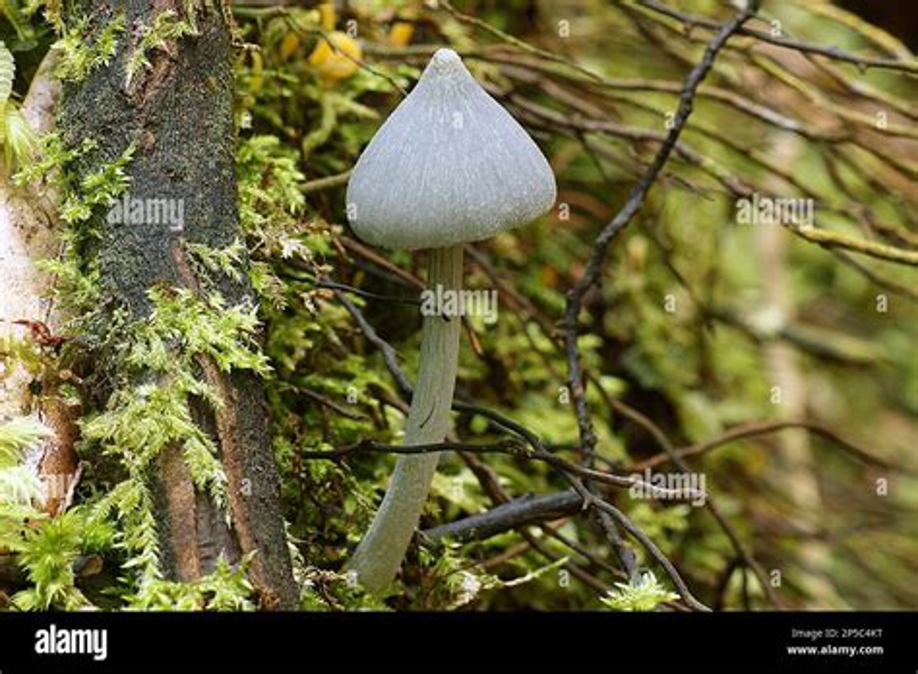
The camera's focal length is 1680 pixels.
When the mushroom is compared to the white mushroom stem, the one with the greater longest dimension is the mushroom.
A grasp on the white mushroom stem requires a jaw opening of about 5 millimeters.
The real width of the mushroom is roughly 27 millimeters.
